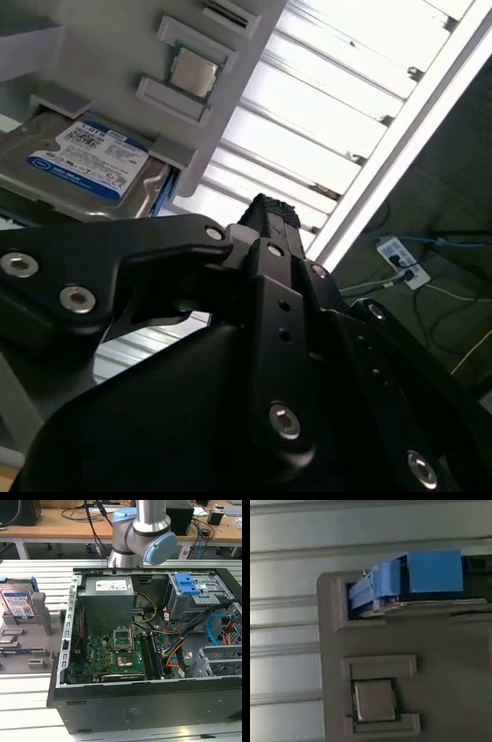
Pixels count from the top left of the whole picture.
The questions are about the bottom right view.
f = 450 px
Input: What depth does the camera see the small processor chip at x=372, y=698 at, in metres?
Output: About 0.361 metres.
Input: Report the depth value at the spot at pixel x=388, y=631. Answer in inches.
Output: Close to 14.7 inches.
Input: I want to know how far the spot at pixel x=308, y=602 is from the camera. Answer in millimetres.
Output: 371 millimetres, roughly.
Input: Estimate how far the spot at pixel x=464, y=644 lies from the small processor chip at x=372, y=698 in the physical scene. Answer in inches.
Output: They're about 3.6 inches apart.
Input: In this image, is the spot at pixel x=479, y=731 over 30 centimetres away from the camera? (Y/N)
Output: Y
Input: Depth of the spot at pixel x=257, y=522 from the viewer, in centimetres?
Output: 36.6 centimetres or so.
